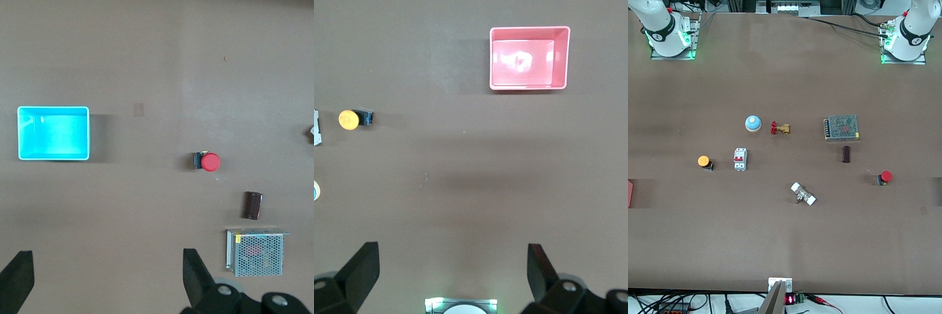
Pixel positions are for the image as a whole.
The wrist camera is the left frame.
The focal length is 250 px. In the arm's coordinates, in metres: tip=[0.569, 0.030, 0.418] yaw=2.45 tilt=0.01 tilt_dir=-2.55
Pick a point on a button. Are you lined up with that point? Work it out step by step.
Button: pixel (209, 162)
Spot straight below the gripper: (121, 172)
Offset right in the image ≈ 0.181 m
Offset up in the image ≈ 0.025 m
Image right, in the arm's axes = (cos(yaw), sin(yaw)) = (cos(2.45), sin(2.45)) = (-0.770, 0.638)
Image up, in the arm's axes = (-sin(yaw), cos(yaw)) = (-0.638, -0.770)
Move = offset right × image right + offset up × image up = 0.181 × (-0.770, 0.638) + 0.025 × (-0.638, -0.770) = (-0.155, 0.096) m
Goal = tip + move = (0.569, 0.030) + (-0.155, 0.096) = (0.414, 0.126) m
Distance to move = √((-0.155)² + 0.096²) = 0.182 m
Lined up (within 0.02 m)? 0.182 ≥ 0.02, so no
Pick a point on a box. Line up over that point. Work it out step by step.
Box: pixel (52, 108)
Spot straight below the gripper: (121, 172)
Offset right in the image ≈ -0.136 m
Offset up in the image ≈ 0.142 m
Image right, in the arm's axes = (cos(yaw), sin(yaw)) = (cos(2.45), sin(2.45)) = (-0.770, 0.638)
Image up, in the arm's axes = (-sin(yaw), cos(yaw)) = (-0.638, -0.770)
Move = offset right × image right + offset up × image up = -0.136 × (-0.770, 0.638) + 0.142 × (-0.638, -0.770) = (0.014, -0.196) m
Goal = tip + move = (0.569, 0.030) + (0.014, -0.196) = (0.583, -0.166) m
Distance to move = √(0.014² + (-0.196)²) = 0.196 m
Already lined up (within 0.02 m)? 0.196 ≥ 0.02, so no
